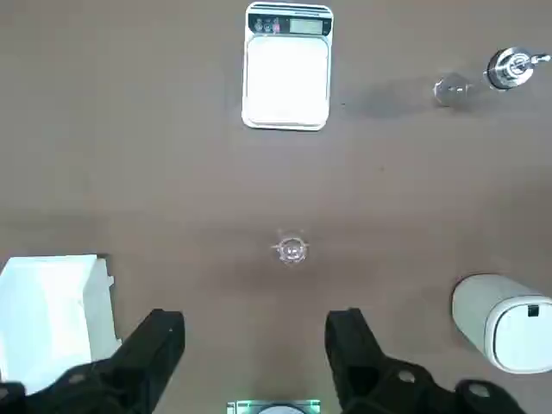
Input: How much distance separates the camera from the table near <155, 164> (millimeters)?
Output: 615 mm.
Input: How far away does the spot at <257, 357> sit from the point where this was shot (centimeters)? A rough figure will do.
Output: 69 cm.
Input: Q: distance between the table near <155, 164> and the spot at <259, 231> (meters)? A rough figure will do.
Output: 0.23 m.
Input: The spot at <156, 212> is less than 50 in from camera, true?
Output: Yes.
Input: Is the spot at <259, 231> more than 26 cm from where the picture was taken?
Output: Yes.
